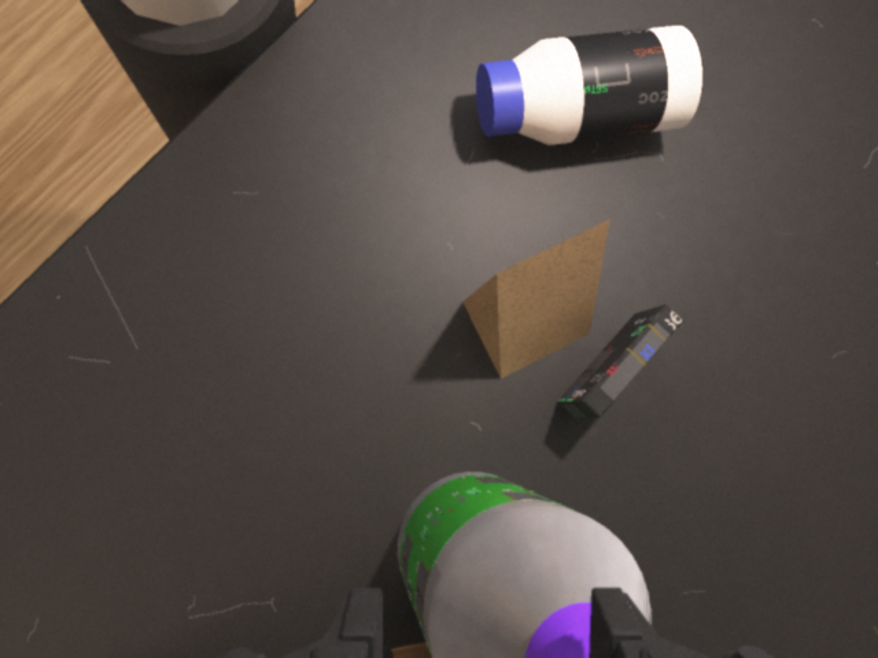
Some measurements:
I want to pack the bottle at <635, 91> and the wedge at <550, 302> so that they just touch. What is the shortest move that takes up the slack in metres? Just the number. 0.05
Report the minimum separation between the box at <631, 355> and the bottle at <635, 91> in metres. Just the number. 0.08
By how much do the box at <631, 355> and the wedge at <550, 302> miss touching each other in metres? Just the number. 0.01
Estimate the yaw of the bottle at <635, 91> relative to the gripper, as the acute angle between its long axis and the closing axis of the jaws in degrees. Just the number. 10
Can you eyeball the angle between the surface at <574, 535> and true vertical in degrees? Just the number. 30
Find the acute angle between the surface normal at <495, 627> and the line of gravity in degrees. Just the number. 60
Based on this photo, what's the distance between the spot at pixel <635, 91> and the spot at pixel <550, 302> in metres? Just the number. 0.10
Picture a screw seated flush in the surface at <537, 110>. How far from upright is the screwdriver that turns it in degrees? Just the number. 50
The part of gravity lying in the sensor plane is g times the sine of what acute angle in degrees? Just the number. 10
